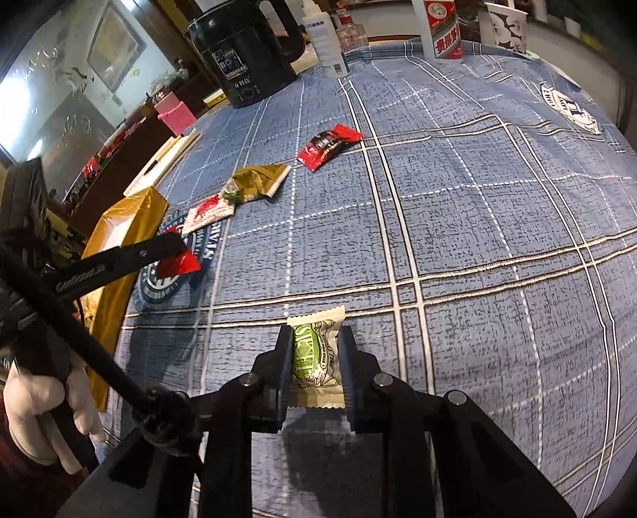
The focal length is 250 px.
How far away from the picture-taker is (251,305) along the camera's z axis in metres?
0.172

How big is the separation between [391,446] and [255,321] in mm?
132

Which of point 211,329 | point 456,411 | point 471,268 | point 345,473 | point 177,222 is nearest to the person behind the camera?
point 456,411

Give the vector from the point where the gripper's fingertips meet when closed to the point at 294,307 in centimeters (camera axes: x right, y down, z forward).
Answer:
(-1.5, -1.2, 3.0)

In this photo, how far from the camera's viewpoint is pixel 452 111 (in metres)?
0.190

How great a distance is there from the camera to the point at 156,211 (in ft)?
0.909

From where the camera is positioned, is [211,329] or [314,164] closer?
[211,329]

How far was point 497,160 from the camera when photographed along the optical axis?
0.505 ft

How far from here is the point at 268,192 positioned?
209mm

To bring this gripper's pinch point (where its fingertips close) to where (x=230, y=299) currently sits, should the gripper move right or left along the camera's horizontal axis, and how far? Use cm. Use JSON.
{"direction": "left", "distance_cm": 6.7}

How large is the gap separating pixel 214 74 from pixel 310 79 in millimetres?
196

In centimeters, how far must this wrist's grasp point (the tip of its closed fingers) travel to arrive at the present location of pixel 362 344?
2.7

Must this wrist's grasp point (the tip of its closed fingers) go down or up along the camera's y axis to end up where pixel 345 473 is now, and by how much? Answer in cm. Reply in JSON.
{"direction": "down", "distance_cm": 7.6}

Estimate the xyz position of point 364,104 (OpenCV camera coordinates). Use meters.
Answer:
(0.062, -0.208, 0.254)

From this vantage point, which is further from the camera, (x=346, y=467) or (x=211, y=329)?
(x=211, y=329)

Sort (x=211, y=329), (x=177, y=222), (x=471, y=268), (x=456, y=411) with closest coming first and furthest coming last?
(x=456, y=411) < (x=471, y=268) < (x=211, y=329) < (x=177, y=222)

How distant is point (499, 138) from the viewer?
0.527 ft

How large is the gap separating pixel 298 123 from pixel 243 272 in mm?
212

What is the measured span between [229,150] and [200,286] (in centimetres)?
21.9

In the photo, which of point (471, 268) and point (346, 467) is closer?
point (346, 467)

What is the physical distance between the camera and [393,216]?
0.543 ft

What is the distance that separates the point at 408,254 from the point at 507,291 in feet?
0.228

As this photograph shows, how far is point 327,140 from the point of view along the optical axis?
211 millimetres

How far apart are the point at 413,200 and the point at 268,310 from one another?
131 millimetres

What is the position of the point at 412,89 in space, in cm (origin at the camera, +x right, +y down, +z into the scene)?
(11.4, -21.3, 21.6)

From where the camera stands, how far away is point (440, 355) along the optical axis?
11.5 cm

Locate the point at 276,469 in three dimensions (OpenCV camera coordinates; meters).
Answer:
(-0.024, 0.122, 0.112)
